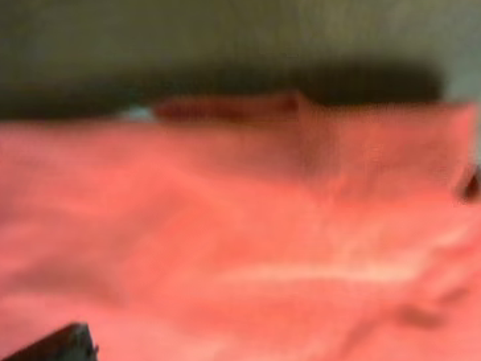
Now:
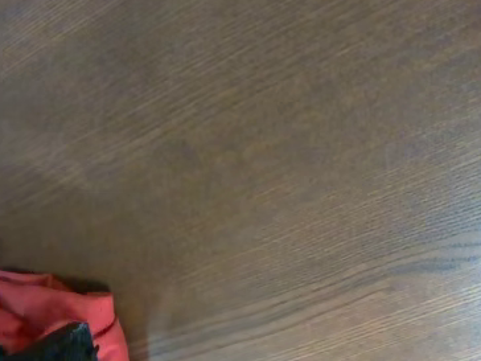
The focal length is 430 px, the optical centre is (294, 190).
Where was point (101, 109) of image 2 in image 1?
out of view
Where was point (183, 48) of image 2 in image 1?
out of view
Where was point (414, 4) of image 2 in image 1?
out of view
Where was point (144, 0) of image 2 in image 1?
out of view
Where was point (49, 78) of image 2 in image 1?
out of view
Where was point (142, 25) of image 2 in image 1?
out of view
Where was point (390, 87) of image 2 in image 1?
out of view
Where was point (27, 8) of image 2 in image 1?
out of view
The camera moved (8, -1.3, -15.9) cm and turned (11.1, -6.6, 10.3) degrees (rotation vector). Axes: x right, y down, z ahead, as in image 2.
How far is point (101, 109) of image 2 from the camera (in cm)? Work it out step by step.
In image 1: out of view, so can't triangulate
Depth by eye: about 32.9 cm
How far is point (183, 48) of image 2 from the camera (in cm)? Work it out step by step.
In image 1: out of view, so can't triangulate
Depth by eye: about 31.0 cm
